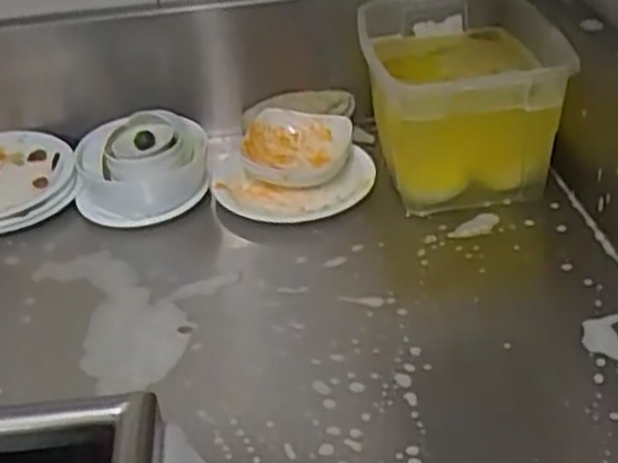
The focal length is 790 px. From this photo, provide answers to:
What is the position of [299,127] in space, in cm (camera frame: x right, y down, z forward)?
(-1.4, -16.5, 124.4)

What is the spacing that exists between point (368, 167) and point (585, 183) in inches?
12.55

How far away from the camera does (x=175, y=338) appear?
2.959 ft

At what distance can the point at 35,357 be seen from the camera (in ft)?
2.916

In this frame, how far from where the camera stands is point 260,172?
1.150 metres

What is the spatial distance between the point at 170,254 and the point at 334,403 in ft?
1.235

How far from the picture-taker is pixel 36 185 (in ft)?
3.927

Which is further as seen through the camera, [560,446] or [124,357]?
[124,357]

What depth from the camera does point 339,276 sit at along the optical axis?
98.6cm

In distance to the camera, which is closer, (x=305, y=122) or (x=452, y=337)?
(x=452, y=337)

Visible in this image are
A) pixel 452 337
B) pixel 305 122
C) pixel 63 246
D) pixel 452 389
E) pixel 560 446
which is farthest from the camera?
pixel 305 122

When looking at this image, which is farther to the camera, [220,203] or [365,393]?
[220,203]

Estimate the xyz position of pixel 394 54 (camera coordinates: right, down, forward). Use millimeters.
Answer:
(135, -279, 1251)

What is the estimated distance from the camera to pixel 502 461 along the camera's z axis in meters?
0.714

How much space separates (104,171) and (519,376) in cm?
61.9

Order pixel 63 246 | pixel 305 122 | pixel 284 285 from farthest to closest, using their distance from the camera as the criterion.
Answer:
pixel 305 122, pixel 63 246, pixel 284 285

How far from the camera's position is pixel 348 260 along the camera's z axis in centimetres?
100.6

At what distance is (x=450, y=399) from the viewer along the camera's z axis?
78.4 cm

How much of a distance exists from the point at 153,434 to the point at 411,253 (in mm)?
436

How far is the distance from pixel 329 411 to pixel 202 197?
1.557 feet

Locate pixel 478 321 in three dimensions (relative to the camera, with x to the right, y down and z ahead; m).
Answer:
(0.191, 0.102, 0.898)

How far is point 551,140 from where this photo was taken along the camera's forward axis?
1024 millimetres

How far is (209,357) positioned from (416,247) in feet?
1.032
